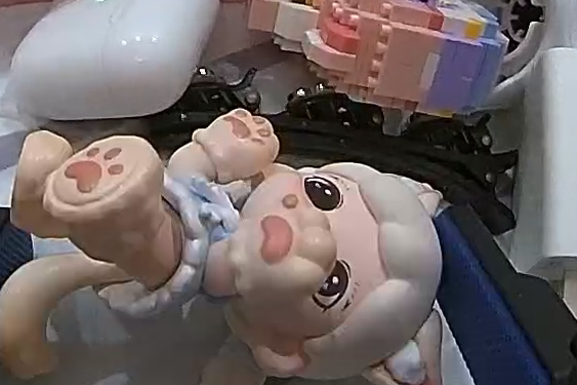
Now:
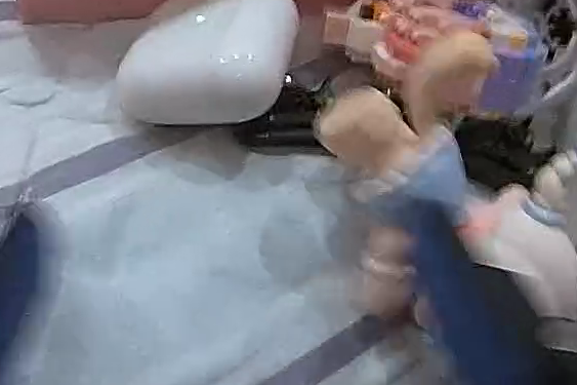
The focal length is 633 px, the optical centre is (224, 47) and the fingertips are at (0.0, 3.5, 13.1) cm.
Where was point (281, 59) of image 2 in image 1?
[192, 44]
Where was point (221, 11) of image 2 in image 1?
out of view
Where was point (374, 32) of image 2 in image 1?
[307, 16]
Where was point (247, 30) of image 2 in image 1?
[153, 9]
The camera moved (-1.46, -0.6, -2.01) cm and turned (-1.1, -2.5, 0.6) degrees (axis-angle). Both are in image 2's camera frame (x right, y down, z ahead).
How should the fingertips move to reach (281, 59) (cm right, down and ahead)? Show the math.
In image 1: (192, 44)
Lens distortion: small
With the camera's turn undone = (192, 44) rotated by (1.1, 2.5, -0.6) degrees = (220, 32)
Parallax in x = 220 - 281 = -61 px
Pixels from centre = 220 - 224 = -4 px
Depth = (focal length · move right - pixels from centre · move ahead) / parallax = (633 · (-1.46) - (-4) · (-2.01)) / (-61) = (-924.18 - 8.04) / (-61) = -932.22 / (-61) = 15.3 cm
Right of the camera = (x - centre x) · depth / focal length = (281 - 224) · 15.3 / 633 = 1.4 cm
Down from the camera = (y - centre y) · depth / focal length = (59 - 47) · 15.3 / 633 = 0.3 cm
From the fingertips = (right, down, depth) - fingertips = (1.4, 0.3, 15.3) - (0.0, 3.5, 13.1) = (1.4, -3.2, 2.2) cm
Between the fingers? no
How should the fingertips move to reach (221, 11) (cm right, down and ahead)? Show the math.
In image 1: out of view, so can't triangulate
Depth ≈ 15.7 cm
Right of the camera = (x - centre x) · depth / focal length = (221 - 224) · 15.7 / 633 = -0.1 cm
Down from the camera = (y - centre y) · depth / focal length = (11 - 47) · 15.7 / 633 = -0.9 cm
From the fingertips = (right, down, depth) - fingertips = (-0.1, -0.9, 15.7) - (0.0, 3.5, 13.1) = (-0.1, -4.4, 2.6) cm
Between the fingers? no
